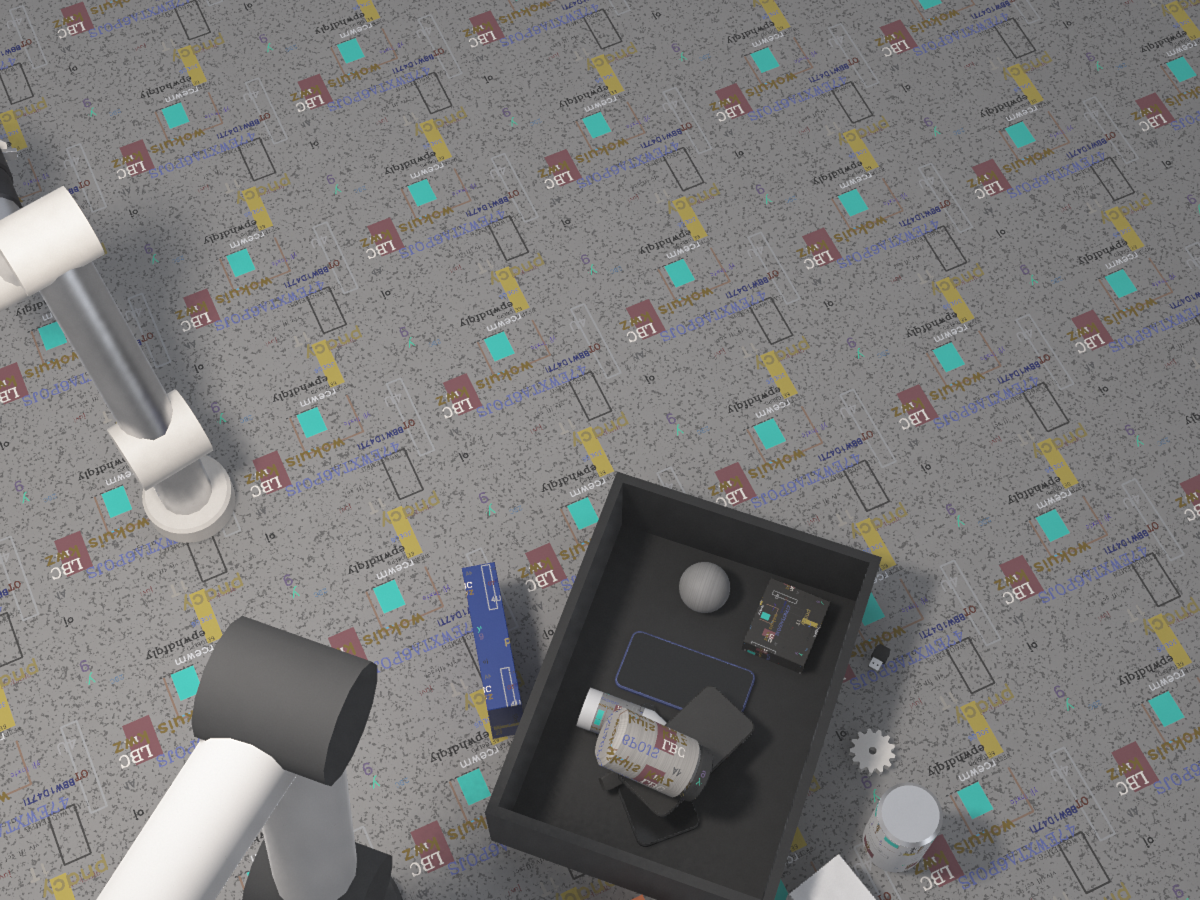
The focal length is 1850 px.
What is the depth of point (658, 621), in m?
2.067
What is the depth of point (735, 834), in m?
1.965
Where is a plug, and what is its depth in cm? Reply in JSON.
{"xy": [879, 657], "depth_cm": 204.2}
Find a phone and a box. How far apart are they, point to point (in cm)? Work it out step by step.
Phone: pixel (678, 673), depth ≈ 203.2 cm
Box: pixel (786, 625), depth ≈ 203.5 cm
Gap across the image ≈ 13.0 cm
Depth gap = 203.5 − 203.2 = 0.3 cm
Distance = √(gap across the image² + depth gap²) = √(13.0² + 0.3²) = 13.0 cm
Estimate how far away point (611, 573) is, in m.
2.091
